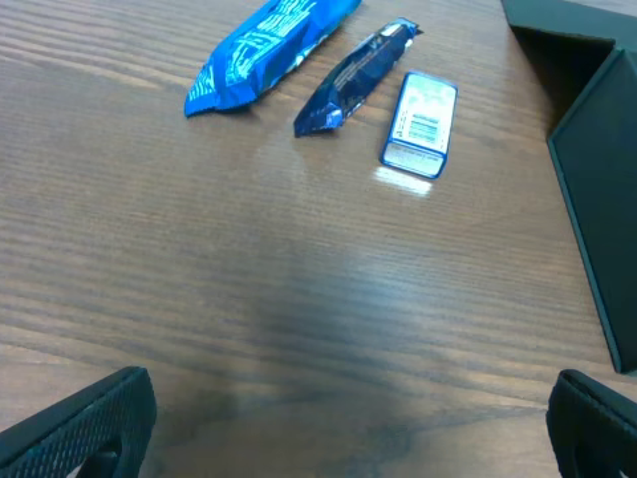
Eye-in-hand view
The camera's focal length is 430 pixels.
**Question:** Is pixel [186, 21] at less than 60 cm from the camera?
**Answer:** Yes.

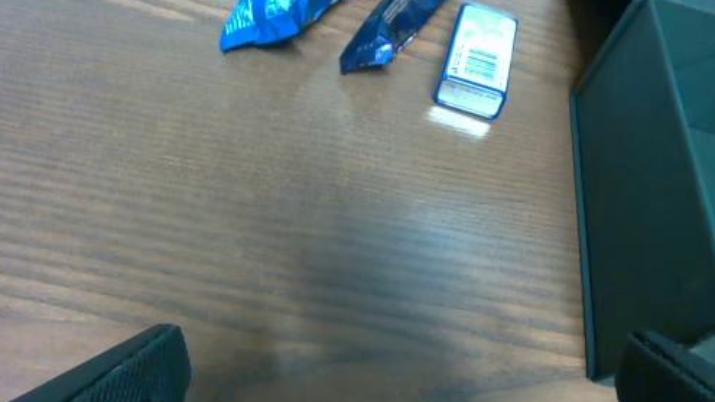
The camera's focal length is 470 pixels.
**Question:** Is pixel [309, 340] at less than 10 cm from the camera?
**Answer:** No.

